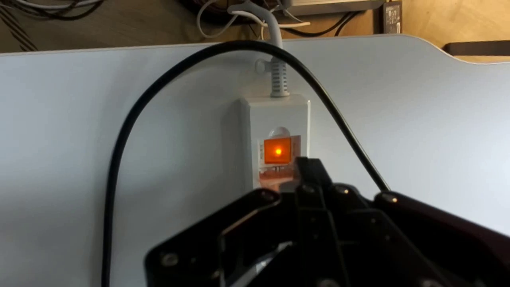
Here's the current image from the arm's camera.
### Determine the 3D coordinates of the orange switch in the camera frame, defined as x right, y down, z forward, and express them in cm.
(1.5, 0.1, 21.8)

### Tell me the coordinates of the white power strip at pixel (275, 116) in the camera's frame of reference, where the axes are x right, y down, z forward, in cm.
(1.4, -2.1, 21.0)

